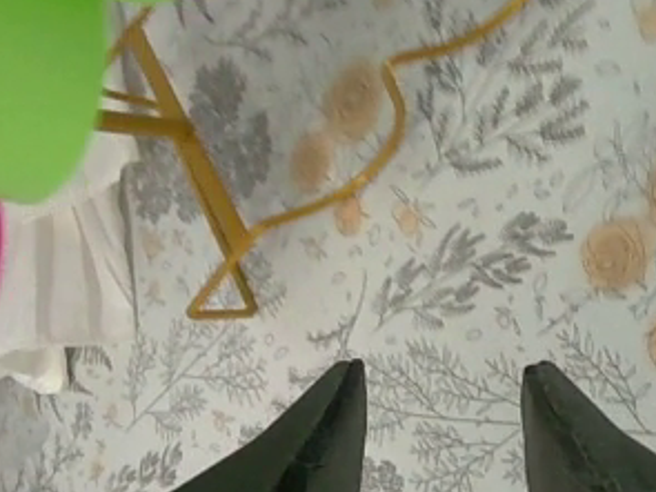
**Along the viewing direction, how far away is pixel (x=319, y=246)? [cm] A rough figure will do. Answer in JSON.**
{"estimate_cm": 44}

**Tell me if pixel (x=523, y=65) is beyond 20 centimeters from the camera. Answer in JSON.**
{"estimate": true}

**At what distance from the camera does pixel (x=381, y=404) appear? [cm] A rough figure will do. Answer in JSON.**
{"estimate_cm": 40}

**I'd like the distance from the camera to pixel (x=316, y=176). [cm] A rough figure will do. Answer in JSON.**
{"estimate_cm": 44}

